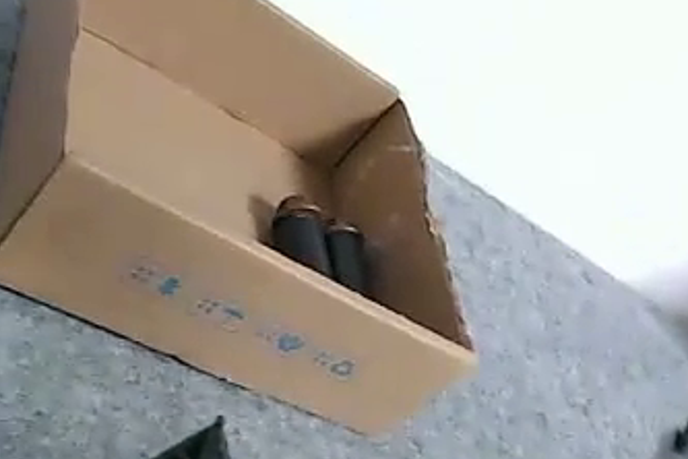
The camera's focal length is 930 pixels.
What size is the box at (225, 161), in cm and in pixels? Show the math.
Actual size ≈ 16.2 cm
Edge pixels: (14, 72), (447, 256)
Apparent size = √((447 - 14)² + (256 - 72)²) = 470 px
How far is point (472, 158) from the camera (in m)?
0.517
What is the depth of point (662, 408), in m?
0.515
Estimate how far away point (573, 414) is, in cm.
44.1
